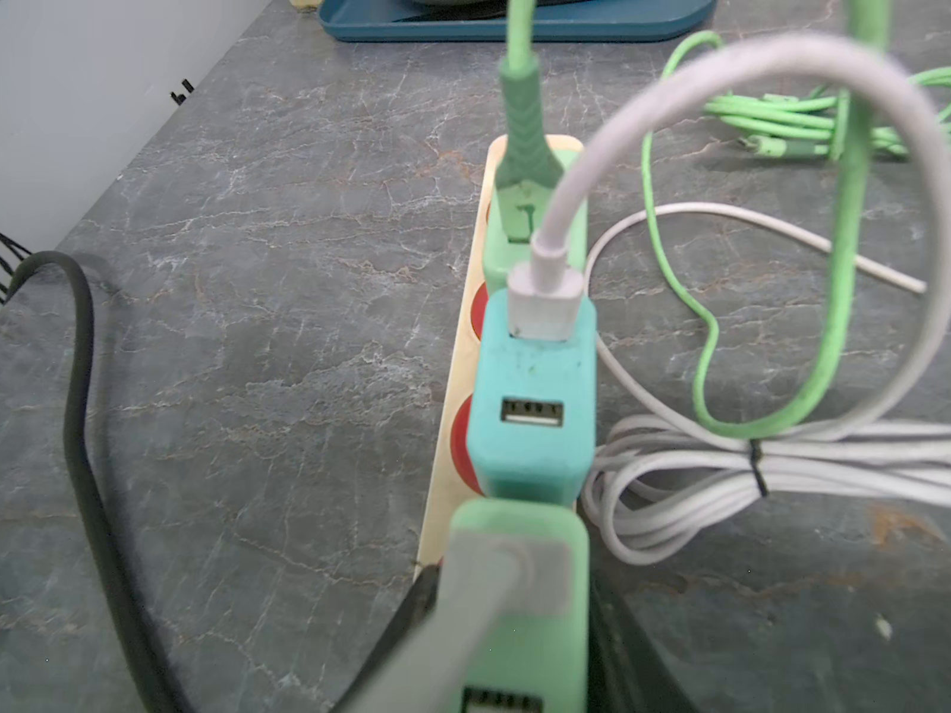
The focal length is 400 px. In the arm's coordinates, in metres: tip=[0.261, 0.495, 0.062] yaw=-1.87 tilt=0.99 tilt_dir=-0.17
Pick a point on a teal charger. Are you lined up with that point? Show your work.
Teal charger: at (532, 445)
Spot straight below the gripper: (541, 587)
Gap right in the image ~ 0.009 m (measured in the arm's xy plane; from this camera angle, the point appears left of the landing spot)
Gap up in the image ~ 0.021 m
Image right, in the arm's axes = (cos(yaw), sin(yaw)) = (cos(-1.87), sin(-1.87)) = (-0.295, -0.956)
Image up, in the arm's axes = (-sin(yaw), cos(yaw)) = (0.956, -0.295)
Move = gap right * image right + gap up * image up = 0.009 * (-0.295, -0.956) + 0.021 * (0.956, -0.295) = (0.017, -0.015) m
New position = tip + move = (0.261, 0.495) + (0.017, -0.015) = (0.278, 0.480) m
Length of the move = sqrt(0.017**2 + (-0.015)**2) = 0.023 m
Lined up (within 0.02 m)? 0.023 >= 0.02, so no
